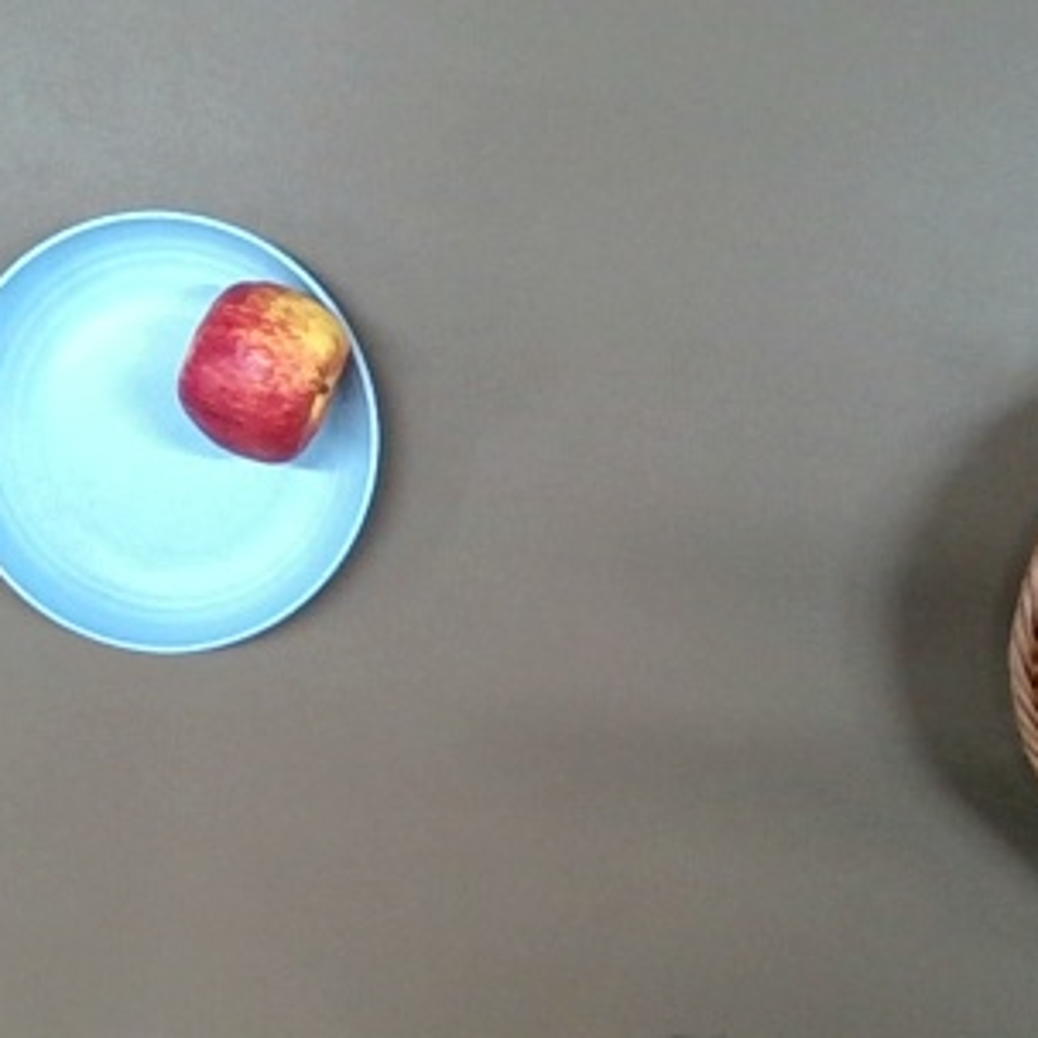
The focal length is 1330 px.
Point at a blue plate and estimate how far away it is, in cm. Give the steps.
Location: (149, 539)
Edge pixels: (162, 214), (162, 649)
Size in pixels = 649 - 214 = 435 px
Actual size: about 19.8 cm
Distance = focal length * actual size / size in pixels = 1330 * 19.8 / 435 = 60.5 cm
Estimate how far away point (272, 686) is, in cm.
65.0
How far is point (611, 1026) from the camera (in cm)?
67.9
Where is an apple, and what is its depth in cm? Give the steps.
Location: (268, 351)
Edge pixels: (229, 451), (294, 289)
Size in pixels = sqrt((294 - 229)^2 + (451 - 289)^2) = 175 px
Actual size: about 7.3 cm
Distance = focal length * actual size / size in pixels = 1330 * 7.3 / 175 = 55.5 cm
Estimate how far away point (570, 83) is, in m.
0.581
